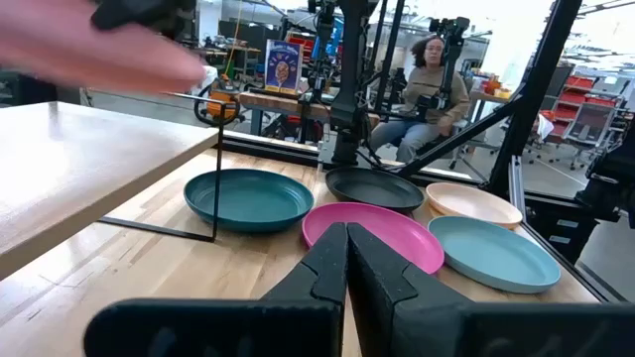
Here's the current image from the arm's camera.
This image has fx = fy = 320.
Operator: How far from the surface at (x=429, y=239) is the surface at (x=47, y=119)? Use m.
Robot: Around 0.481m.
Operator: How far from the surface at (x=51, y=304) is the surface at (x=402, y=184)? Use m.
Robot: Around 0.594m.
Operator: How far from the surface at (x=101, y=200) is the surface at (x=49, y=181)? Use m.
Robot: Around 0.042m.
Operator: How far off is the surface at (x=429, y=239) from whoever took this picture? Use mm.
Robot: Around 482mm.
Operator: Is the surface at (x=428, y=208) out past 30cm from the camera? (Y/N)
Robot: Y.
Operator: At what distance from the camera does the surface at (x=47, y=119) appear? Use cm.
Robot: Around 29.9cm.
